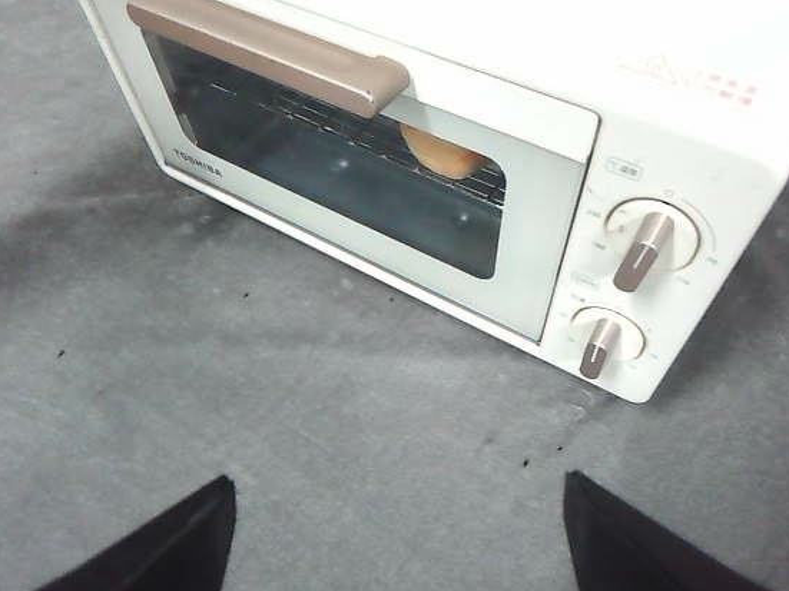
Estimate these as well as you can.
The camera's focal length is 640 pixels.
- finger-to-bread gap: 247 mm.
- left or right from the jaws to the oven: Right.
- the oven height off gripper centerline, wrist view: 40 mm up.
